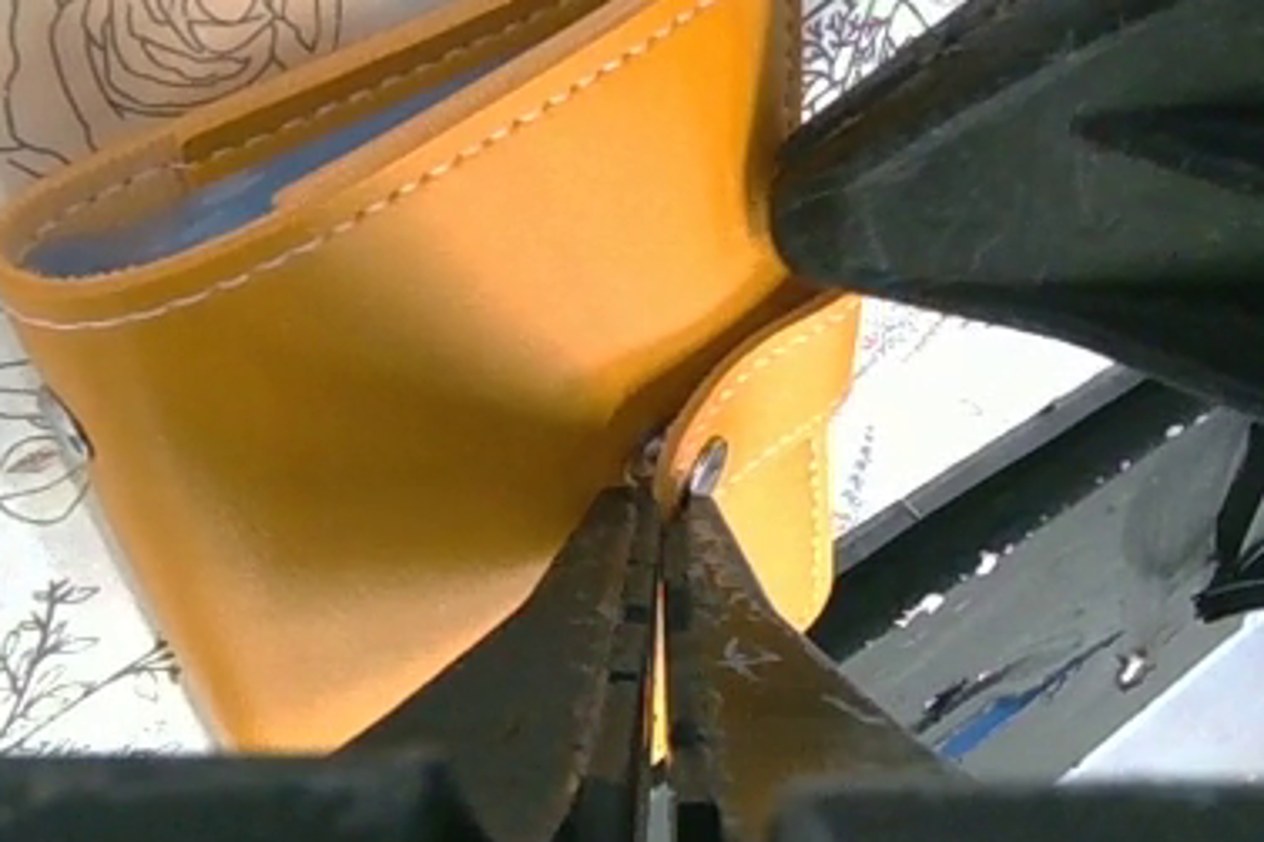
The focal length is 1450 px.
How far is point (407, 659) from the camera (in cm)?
14.1
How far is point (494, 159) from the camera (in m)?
0.114
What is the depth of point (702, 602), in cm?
10.8
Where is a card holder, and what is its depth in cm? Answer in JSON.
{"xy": [377, 296], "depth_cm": 11.3}
